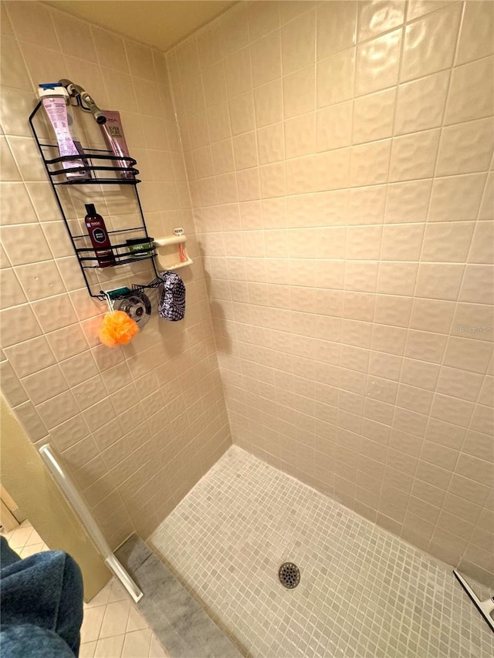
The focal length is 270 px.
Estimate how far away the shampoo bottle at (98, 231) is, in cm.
89.9
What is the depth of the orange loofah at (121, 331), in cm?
96.9
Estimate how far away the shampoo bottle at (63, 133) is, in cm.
75.8
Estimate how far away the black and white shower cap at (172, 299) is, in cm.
113.2
